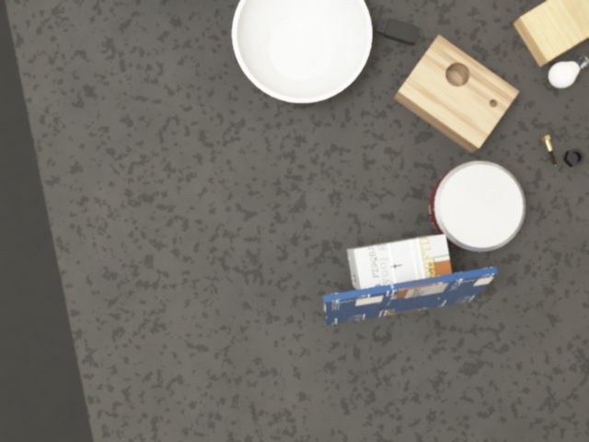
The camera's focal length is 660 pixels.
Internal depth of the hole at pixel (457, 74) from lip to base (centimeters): 2.8
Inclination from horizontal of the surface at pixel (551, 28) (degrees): 0
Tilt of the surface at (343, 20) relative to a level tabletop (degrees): 51
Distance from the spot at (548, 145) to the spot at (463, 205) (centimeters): 11.3
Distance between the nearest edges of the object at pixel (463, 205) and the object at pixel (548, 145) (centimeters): 4.7
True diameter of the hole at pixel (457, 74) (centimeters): 2.3
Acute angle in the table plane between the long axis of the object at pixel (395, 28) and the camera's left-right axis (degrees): 17
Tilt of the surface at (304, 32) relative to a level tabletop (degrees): 0
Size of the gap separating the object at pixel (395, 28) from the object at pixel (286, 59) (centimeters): 2.8
